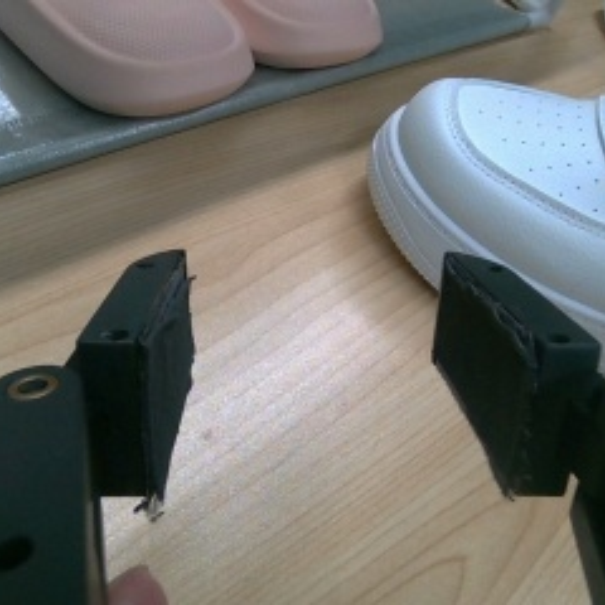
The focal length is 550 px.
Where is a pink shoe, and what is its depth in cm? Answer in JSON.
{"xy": [147, 56], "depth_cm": 21.6}
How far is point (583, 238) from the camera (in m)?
0.188
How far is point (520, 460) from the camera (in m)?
0.083
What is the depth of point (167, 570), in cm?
14.6
